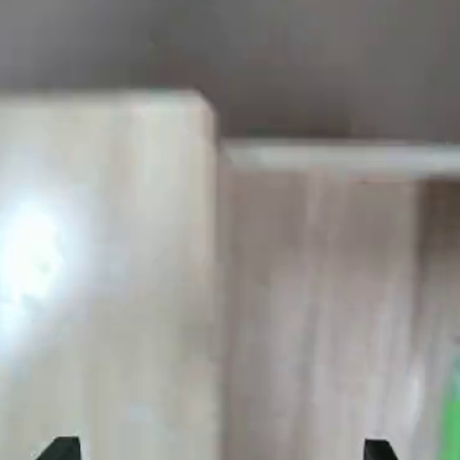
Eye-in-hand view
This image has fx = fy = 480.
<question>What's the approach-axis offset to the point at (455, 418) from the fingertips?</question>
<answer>Roughly 16.3 cm.</answer>
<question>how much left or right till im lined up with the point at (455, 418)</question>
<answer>14.4 cm to the right, roughly.</answer>
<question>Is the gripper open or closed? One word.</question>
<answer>Open</answer>
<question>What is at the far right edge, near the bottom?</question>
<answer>It is a blurry bright green object, only partly in view.</answer>
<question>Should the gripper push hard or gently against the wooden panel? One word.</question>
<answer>Gently</answer>
